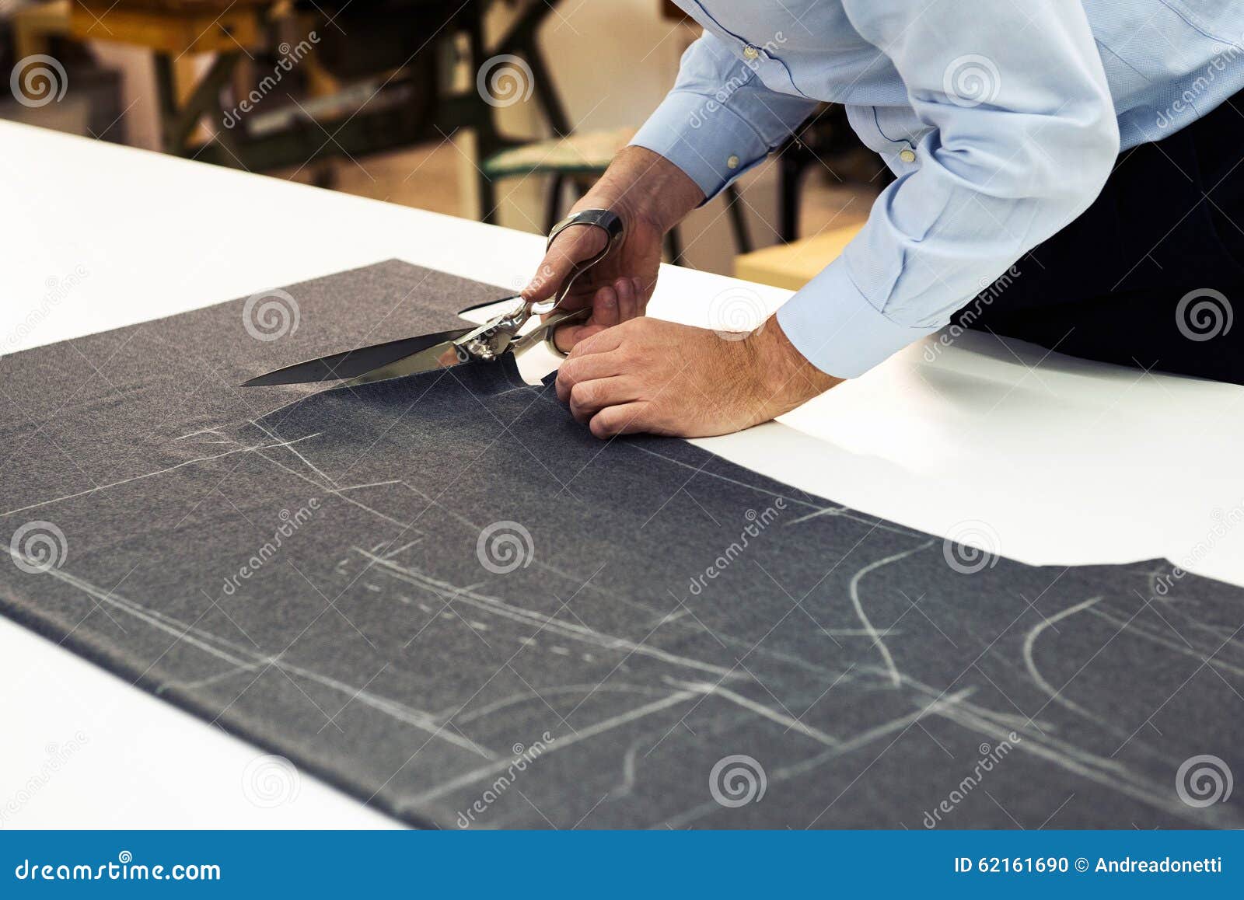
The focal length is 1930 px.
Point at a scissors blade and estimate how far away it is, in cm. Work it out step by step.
Location: (356, 361)
Endpoints: (242, 385), (473, 326)
Size in pixels = √((473 - 242)² + (385 - 326)²) = 238 px
Physical size ≈ 15.0 cm
Distance from the camera = focal length × physical size / size in pixels = 1930 × 15.0 / 238 = 121.6 cm
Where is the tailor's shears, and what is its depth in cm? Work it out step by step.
Location: (458, 340)
Endpoints: (246, 385), (622, 235)
Size in pixels = √((622 - 246)² + (385 - 235)²) = 405 px
Physical size ≈ 25.5 cm
Distance from the camera = focal length × physical size / size in pixels = 1930 × 25.5 / 405 = 121.5 cm
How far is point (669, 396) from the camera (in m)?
1.146
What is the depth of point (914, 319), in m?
1.126
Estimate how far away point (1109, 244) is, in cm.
122.2
